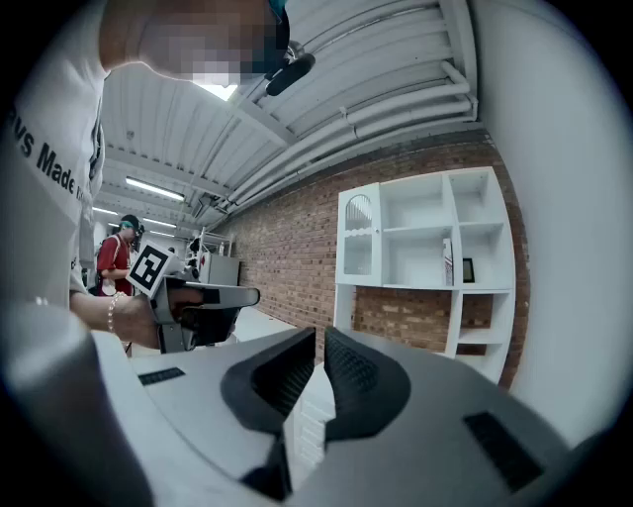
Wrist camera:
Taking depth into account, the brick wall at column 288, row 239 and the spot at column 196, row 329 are 6 feet apart.
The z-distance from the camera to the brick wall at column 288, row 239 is 6 feet.
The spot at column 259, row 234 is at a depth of 8 feet.
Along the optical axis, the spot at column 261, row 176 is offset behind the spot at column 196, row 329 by 5 feet.
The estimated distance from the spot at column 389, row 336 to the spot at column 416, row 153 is 5 feet.
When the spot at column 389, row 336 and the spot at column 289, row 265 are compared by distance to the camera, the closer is the spot at column 389, row 336.
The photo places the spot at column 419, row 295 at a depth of 3 feet.
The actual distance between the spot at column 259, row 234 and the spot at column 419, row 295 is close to 7 feet.
